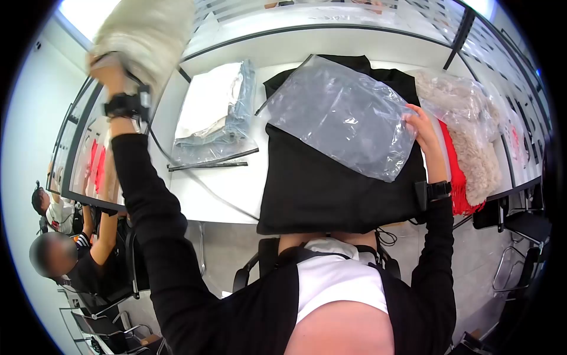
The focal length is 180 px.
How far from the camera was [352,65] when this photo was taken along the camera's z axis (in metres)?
0.42

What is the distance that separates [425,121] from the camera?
0.29 metres

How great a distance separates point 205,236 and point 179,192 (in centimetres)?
77.0

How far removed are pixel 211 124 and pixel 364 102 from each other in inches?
14.68

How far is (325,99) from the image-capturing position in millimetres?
408

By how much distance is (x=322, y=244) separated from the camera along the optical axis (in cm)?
45.1

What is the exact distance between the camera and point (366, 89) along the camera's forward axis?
371 mm

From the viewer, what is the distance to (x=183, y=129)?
42.6cm

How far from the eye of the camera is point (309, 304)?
18.1 cm

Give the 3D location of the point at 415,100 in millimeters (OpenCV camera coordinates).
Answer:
(370, -205, 357)

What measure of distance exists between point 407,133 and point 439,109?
0.507ft

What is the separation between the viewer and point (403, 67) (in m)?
0.39

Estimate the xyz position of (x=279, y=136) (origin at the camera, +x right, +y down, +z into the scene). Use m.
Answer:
(0.001, -0.095, 0.429)

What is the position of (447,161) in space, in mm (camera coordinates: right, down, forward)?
(451, -37, 328)

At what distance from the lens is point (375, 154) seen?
35.2 cm

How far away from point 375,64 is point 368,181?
1.227 ft
